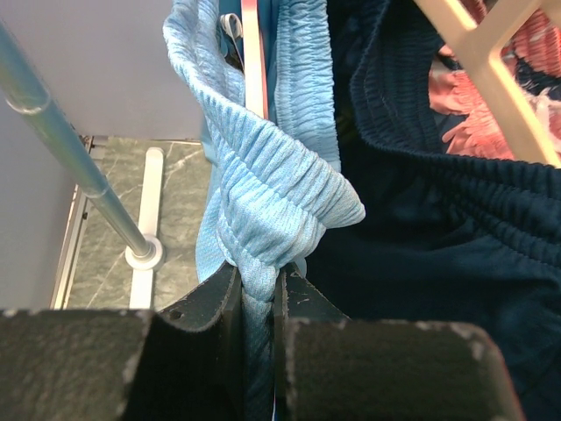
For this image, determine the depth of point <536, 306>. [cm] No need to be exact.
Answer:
Approximately 16 cm.
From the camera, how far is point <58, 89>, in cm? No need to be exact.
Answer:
I'd say 50 cm.
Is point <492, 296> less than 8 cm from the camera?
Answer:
No
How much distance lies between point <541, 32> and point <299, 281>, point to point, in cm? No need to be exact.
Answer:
My estimate is 26 cm.
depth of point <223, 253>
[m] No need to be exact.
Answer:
Roughly 0.11 m from the viewpoint.
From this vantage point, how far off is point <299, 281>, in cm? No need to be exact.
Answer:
I'd estimate 10 cm.
